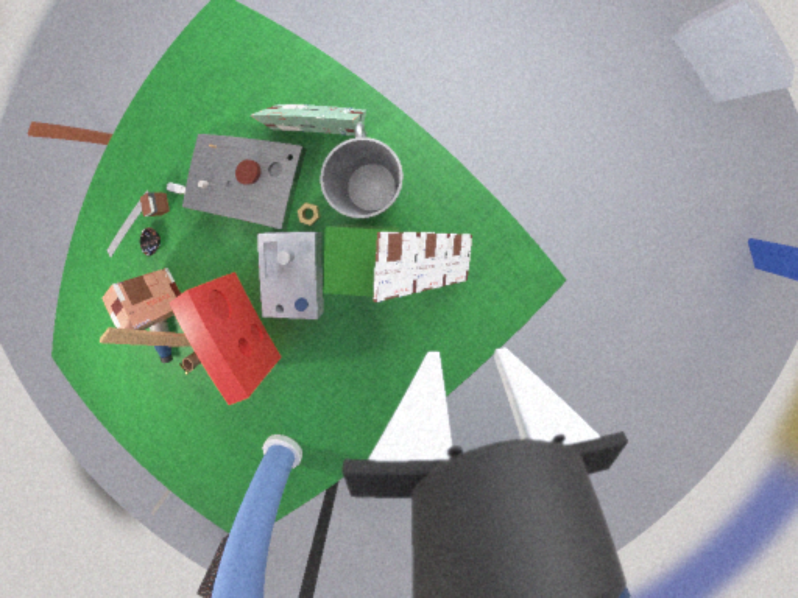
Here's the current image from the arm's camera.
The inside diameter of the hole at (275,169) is 2.6 cm.
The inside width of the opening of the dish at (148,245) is 5.6 cm.
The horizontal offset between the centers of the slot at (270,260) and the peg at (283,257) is 3.2 cm.
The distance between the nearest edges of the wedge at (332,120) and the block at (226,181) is 2.5 cm.
